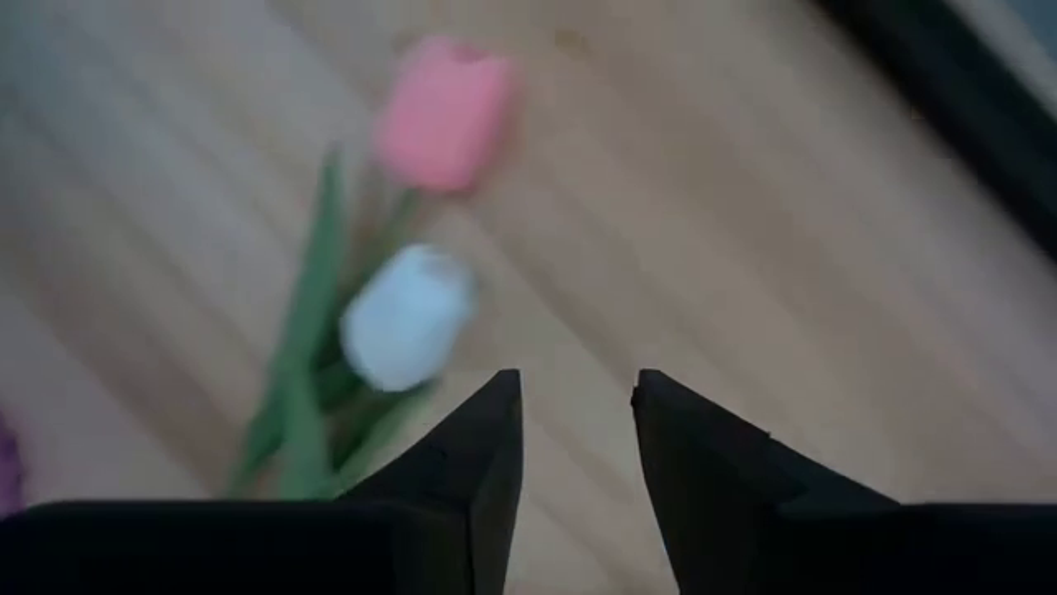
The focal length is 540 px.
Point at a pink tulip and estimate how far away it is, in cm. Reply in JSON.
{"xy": [441, 113], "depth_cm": 16.6}
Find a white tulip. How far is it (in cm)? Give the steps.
Location: (402, 318)
Edges: (361, 376), (459, 262)
Size in the image = √((459 - 361)² + (376 - 262)²) = 150 px
Actual size ≈ 5.0 cm
Distance from the camera = focal length × actual size / size in the image = 540 × 5.0 / 150 = 18.0 cm
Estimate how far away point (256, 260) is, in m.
0.194
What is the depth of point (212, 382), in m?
0.199
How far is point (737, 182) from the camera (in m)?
0.182
